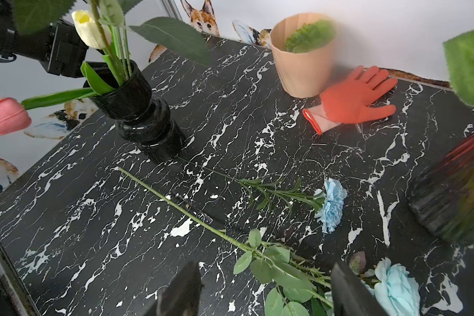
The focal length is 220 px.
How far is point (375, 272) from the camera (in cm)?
26.6
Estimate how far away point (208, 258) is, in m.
0.361
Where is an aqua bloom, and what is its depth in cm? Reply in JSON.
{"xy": [396, 290], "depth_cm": 25.0}
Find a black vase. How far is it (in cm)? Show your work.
Position in the image: (140, 112)
Endpoints: (117, 87), (174, 156)
Apparent size = √((174 − 117)² + (156 − 87)²) = 89 px
True size ≈ 17.0 cm
Distance = focal length × true size / apparent size = 220 × 17.0 / 89 = 42.0 cm
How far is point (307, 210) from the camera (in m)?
0.373
